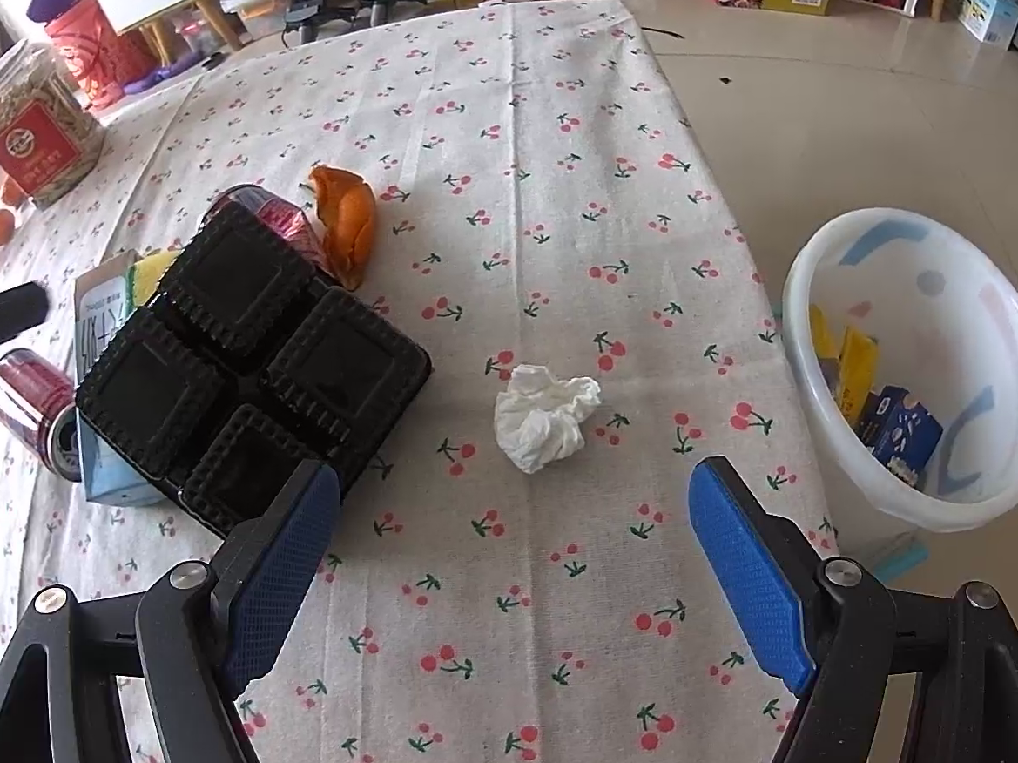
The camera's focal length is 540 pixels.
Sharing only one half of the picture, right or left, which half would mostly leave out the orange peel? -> right
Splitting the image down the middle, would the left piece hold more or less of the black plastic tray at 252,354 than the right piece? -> more
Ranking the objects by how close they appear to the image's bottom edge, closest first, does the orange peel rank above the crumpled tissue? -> no
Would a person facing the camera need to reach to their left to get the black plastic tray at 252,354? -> no
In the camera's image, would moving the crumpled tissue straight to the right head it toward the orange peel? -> no
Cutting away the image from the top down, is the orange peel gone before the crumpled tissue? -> yes
